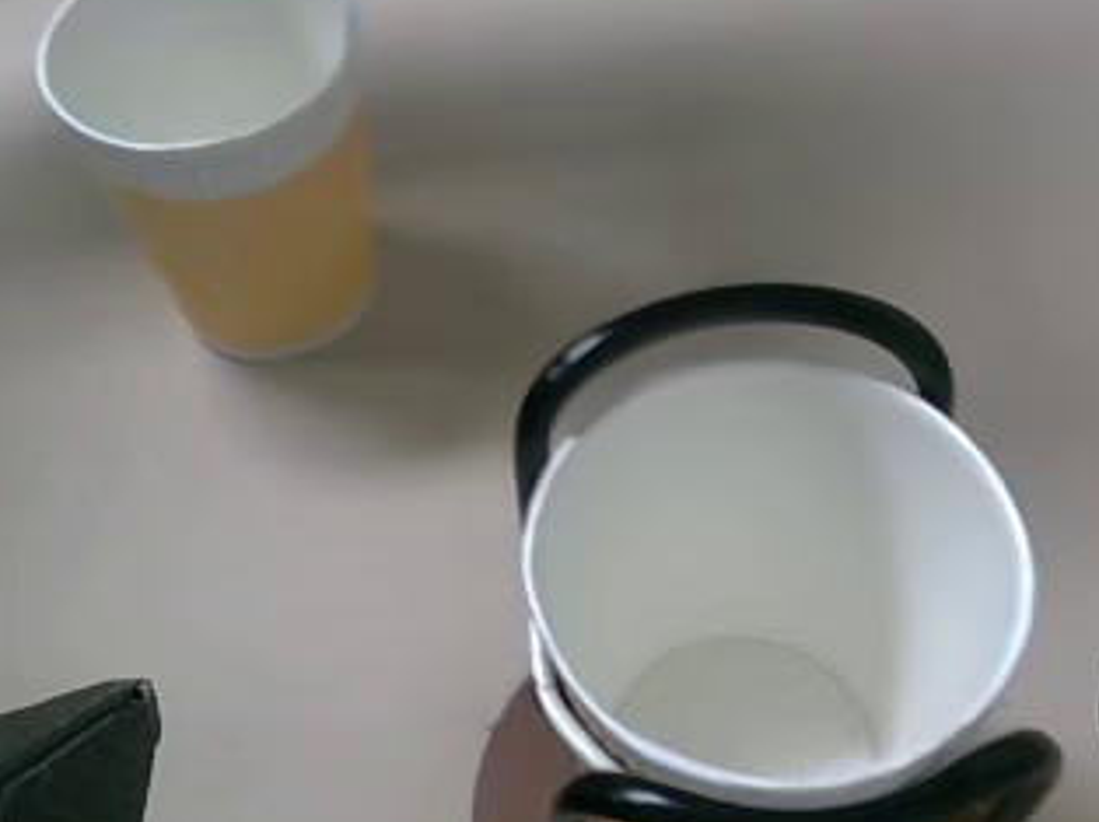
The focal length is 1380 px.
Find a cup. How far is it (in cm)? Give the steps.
Location: (201, 64)
Opposite edges: (90, 159), (363, 142)
Apparent span = √((363 - 90)² + (159 - 142)²) = 274 px
Actual span ≈ 6.4 cm
Depth = focal length · actual span / apparent span = 1380 · 6.4 / 274 = 32.2 cm
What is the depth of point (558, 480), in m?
0.21
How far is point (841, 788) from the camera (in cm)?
17.8
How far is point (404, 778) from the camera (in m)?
0.31
